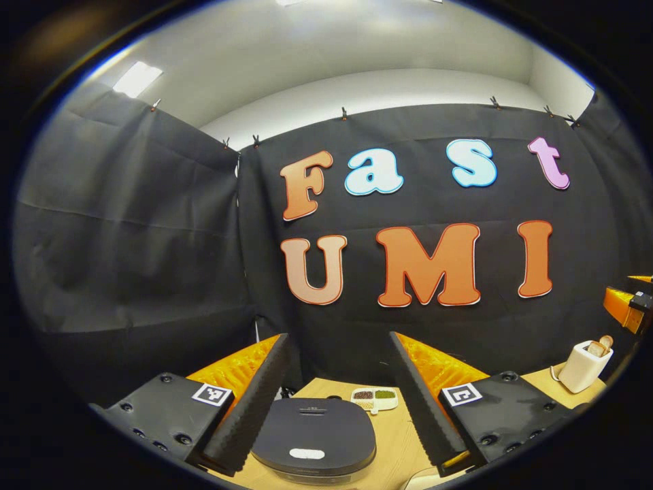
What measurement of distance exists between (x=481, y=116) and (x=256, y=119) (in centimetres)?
150.1

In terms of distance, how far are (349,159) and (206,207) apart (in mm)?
736

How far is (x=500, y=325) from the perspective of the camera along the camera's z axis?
51.6cm

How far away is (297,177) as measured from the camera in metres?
1.016

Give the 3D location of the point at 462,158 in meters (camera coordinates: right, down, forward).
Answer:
(0.516, -0.384, 0.654)

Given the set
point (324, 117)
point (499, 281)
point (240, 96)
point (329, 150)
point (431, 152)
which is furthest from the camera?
point (240, 96)

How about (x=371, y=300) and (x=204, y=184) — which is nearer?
(x=371, y=300)

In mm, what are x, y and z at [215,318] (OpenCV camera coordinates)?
(-501, 368, 836)

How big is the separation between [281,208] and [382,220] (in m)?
0.516

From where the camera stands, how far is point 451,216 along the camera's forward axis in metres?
0.654

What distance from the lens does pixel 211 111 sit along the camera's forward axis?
153.6cm

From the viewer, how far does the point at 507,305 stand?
518 mm

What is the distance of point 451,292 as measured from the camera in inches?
24.40

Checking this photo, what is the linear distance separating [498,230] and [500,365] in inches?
22.18

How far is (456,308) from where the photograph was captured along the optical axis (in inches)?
23.97

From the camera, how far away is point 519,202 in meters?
0.534
